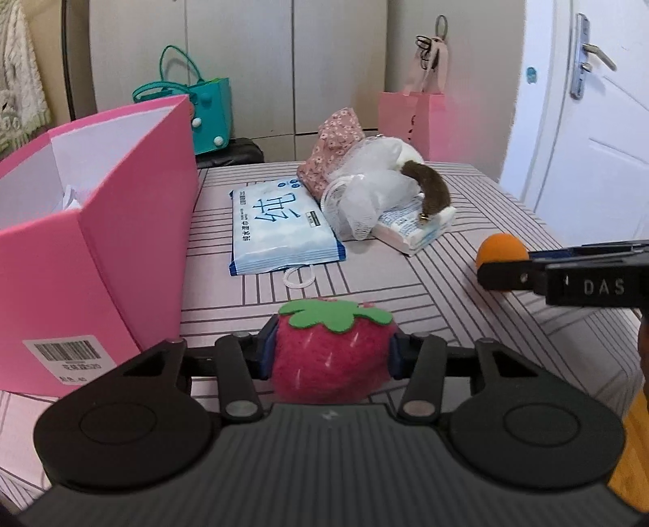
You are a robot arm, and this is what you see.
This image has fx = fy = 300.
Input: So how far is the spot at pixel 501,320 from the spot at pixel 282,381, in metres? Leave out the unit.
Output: 0.157
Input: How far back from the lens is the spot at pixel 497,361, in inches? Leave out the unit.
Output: 3.4
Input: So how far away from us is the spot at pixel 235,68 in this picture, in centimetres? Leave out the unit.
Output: 84.0
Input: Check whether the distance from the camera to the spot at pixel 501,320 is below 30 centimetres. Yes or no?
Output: yes
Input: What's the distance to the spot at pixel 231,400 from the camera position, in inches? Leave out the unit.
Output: 2.5
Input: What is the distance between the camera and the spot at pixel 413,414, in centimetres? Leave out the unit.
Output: 5.7
